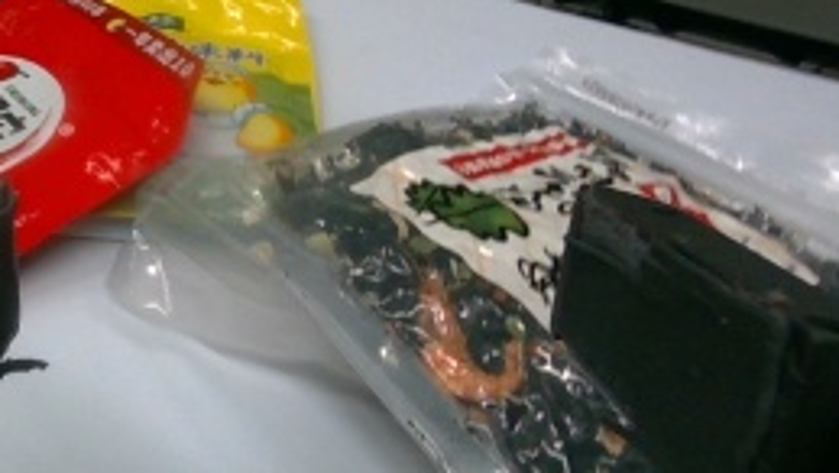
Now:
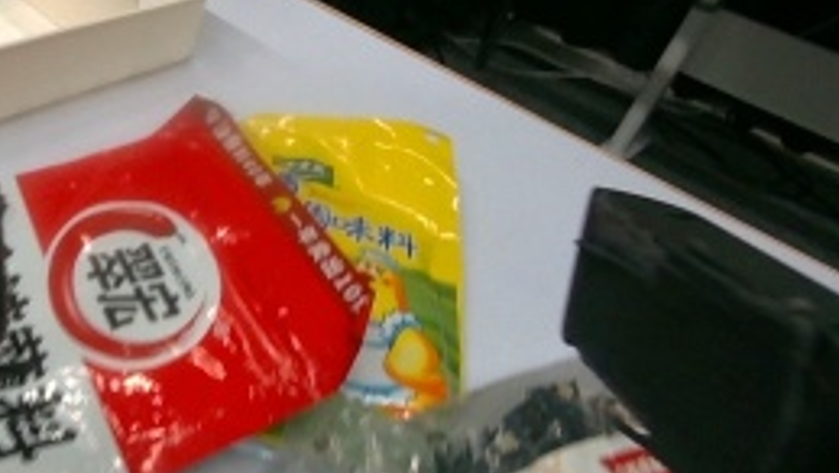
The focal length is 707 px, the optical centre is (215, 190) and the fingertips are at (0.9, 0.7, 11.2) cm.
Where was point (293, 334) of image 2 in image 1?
[134, 117]
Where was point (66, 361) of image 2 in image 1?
out of view
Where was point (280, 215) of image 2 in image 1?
[116, 31]
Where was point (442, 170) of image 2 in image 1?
out of view
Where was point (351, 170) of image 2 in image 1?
[199, 14]
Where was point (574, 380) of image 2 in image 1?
[419, 121]
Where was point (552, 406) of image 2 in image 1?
[395, 135]
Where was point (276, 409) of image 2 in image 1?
[122, 178]
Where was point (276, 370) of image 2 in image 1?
[119, 148]
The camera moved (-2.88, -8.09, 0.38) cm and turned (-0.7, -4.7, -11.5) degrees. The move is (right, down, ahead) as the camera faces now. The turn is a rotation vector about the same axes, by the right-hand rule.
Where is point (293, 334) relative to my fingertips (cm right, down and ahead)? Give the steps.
Same point in image 1: (134, 117)
Lens distortion: small
Without the rotation = (134, 117) rotated by (0.7, 4.7, 11.5) degrees = (209, 100)
Parallax in y = 100 − 334 = -234 px
Pixels from centre = 100 − 190 = -90 px
Depth = (focal length × move down − pixels from centre × move ahead) ÷ parallax = (707 × (-8.09) − (-90) × 0.38) ÷ (-234) = (-5719.63 − (-34.2)) ÷ (-234) = -5685.43 ÷ (-234) = 24.3 cm
Right of the camera = (x − centre x) × depth ÷ focal length = (293 − 215) × 24.3 ÷ 707 = 2.7 cm
Down from the camera = (y − centre y) × depth ÷ focal length = (334 − 190) × 24.3 ÷ 707 = 4.9 cm
From the fingertips = (right, down, depth) − fingertips = (2.7, 4.9, 24.3) − (0.9, 0.7, 11.2) = (1.8, 4.2, 13.1) cm
Between the fingers? no
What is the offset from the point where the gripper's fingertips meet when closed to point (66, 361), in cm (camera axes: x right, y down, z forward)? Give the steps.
Same point in image 1: out of view, so can't triangulate
Estimated depth ≈ 24.5 cm
Right of the camera = (x − centre x) × depth ÷ focal length = (66 − 215) × 24.5 ÷ 707 = -5.2 cm
Down from the camera = (y − centre y) × depth ÷ focal length = (361 − 190) × 24.5 ÷ 707 = 5.9 cm
From the fingertips = (right, down, depth) − fingertips = (-5.2, 5.9, 24.5) − (0.9, 0.7, 11.2) = (-6.1, 5.2, 13.3) cm
Between the fingers? no
